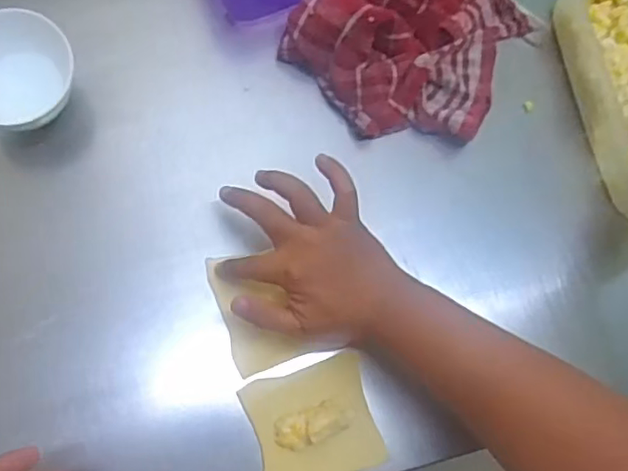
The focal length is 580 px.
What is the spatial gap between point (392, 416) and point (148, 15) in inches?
17.16

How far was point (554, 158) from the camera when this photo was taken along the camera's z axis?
60.2 centimetres

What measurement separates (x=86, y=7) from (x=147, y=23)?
0.190 feet

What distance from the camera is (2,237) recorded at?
1.663 ft

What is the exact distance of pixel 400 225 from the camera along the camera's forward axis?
0.573 meters

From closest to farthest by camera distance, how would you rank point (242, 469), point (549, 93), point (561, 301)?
point (242, 469), point (561, 301), point (549, 93)

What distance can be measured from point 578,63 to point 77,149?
18.69 inches

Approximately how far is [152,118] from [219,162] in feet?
0.257

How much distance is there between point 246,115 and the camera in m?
0.574

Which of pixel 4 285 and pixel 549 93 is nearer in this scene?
pixel 4 285

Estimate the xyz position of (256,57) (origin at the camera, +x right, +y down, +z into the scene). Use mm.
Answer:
(-60, -163, 582)

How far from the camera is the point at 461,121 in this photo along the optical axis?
22.32 inches

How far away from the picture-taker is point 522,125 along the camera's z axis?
0.606 meters

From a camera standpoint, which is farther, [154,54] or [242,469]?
[154,54]

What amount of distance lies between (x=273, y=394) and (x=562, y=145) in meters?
0.362

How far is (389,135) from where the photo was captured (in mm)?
589

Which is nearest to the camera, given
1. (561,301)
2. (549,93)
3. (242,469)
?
(242,469)

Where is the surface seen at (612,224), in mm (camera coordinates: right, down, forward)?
(273, -3, 589)

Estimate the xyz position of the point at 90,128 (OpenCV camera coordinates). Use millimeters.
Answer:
(-218, -100, 557)

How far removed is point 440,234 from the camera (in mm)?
577

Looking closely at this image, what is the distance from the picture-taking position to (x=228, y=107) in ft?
1.884

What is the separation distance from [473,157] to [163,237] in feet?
1.008

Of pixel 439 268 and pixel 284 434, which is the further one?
pixel 439 268
